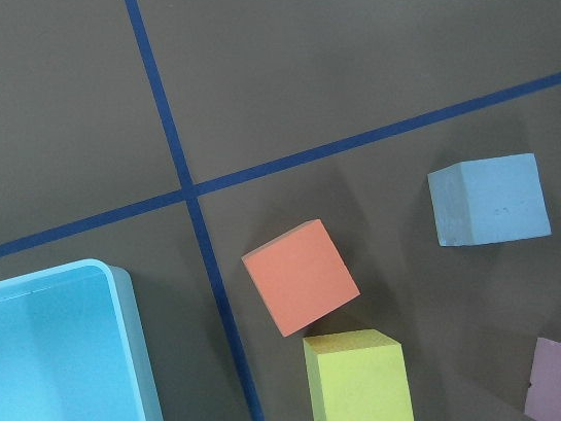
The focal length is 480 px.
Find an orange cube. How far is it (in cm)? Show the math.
Position in the image: (299, 272)
Edge pixels: (279, 237), (321, 315)
Size in the image = √((321 - 279)² + (315 - 237)²) = 89 px
Actual size ≈ 6.1 cm
Depth = focal length · actual size / size in the image = 480 · 6.1 / 89 = 32.9 cm
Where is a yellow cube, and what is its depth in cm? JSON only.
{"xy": [356, 369], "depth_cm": 32.6}
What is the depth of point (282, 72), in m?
0.415
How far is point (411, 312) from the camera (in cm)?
39.3
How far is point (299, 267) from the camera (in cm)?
33.7
